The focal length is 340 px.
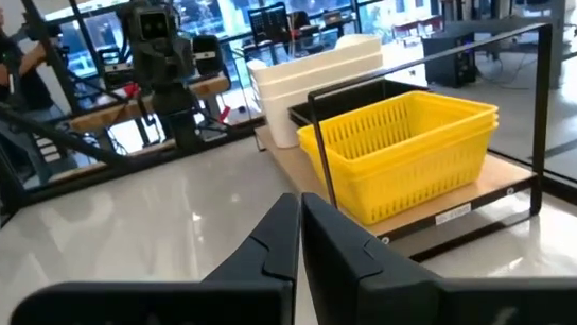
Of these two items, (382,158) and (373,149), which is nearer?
(382,158)

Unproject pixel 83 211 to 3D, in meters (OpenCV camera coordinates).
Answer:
(-0.340, 0.082, 0.556)

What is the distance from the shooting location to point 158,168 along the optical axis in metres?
0.664

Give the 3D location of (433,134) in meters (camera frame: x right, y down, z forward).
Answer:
(0.123, -0.024, 0.298)

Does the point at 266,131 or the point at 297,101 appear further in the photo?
the point at 266,131

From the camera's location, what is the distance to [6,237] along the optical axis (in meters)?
0.529

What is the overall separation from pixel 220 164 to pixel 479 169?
1.350 feet

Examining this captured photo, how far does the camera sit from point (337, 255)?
7.1cm

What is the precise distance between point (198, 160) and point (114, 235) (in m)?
0.223

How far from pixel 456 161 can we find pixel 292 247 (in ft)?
0.967

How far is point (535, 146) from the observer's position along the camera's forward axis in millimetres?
326

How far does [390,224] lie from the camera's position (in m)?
0.309

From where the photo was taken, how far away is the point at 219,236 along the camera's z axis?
0.414 meters

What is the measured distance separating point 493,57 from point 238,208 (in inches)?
146.66

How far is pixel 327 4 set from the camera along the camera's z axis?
3.317m

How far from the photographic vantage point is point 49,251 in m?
0.465

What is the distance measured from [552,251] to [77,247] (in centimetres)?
53.3

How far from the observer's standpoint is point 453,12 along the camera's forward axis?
3.346 m

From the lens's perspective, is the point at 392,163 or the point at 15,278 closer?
the point at 392,163

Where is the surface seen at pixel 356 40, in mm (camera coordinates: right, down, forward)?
(103, -184, 525)

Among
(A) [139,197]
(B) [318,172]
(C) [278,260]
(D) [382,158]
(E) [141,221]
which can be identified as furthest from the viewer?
(A) [139,197]

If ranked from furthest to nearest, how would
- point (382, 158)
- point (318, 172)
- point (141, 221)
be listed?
point (141, 221), point (318, 172), point (382, 158)

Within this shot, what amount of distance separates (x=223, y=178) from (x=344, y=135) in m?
0.239
